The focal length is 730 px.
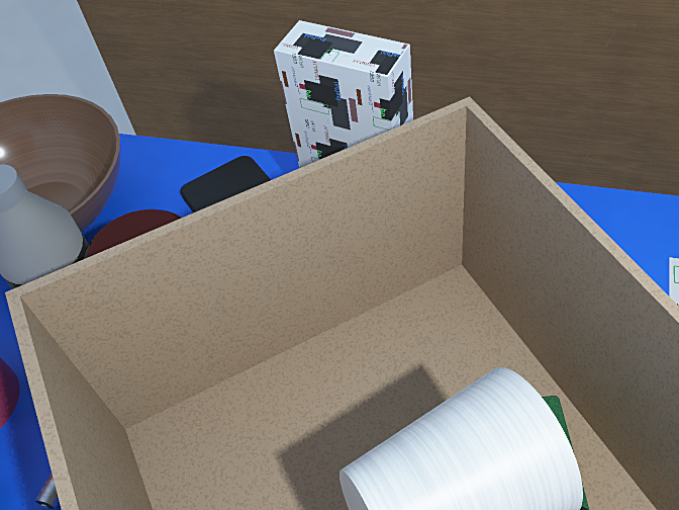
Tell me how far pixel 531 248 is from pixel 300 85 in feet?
0.686

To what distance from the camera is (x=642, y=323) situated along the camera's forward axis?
0.380 meters

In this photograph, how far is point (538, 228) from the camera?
0.444 metres

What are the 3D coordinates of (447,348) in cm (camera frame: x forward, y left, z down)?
(54.7, -8.1, 7.1)

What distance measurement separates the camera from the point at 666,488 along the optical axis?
43.2cm

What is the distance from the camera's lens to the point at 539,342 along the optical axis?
51.6cm

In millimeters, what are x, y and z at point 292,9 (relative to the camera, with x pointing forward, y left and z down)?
(1006, 64, -336)

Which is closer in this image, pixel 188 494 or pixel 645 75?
pixel 188 494

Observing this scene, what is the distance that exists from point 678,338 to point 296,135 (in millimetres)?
337

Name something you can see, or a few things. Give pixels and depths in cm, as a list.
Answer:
- bowl [40, 152]: 71.3 cm

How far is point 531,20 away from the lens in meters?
0.919

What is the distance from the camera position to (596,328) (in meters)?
0.429

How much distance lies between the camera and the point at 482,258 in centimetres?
54.8

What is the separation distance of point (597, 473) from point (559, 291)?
127mm

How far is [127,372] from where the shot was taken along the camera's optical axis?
0.495 metres

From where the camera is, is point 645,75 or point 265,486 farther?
point 645,75

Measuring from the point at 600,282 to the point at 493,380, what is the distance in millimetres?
86

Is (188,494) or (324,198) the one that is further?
(188,494)
